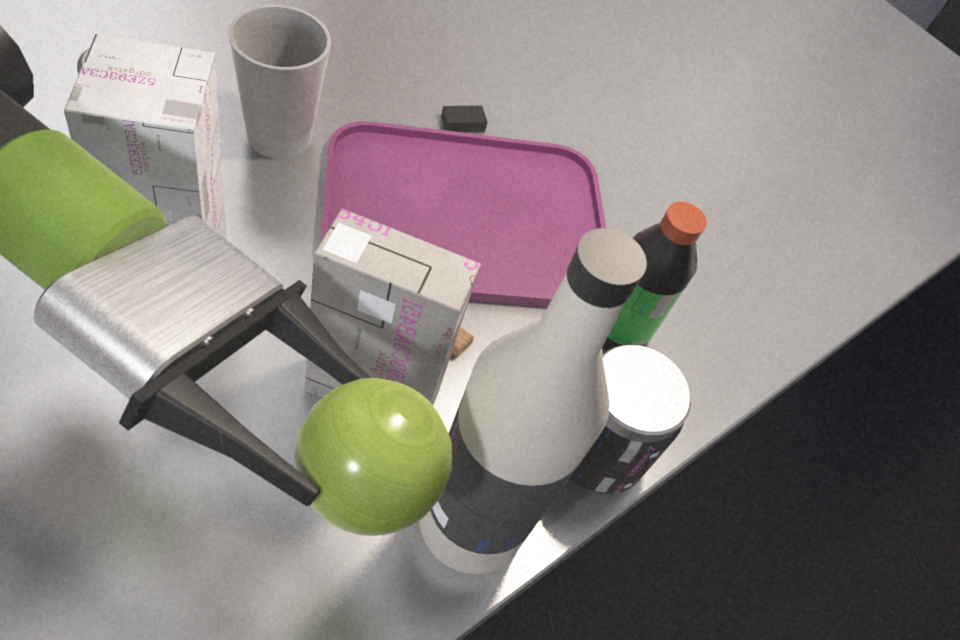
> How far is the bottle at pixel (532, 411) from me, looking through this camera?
412 mm
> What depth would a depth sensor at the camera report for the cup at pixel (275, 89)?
674 mm
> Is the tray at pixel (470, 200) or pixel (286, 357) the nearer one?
pixel (286, 357)
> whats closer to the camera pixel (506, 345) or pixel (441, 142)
pixel (506, 345)
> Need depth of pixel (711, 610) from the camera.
1320 mm
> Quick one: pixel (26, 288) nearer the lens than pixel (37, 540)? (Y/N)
N
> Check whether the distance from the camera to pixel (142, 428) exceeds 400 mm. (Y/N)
Y
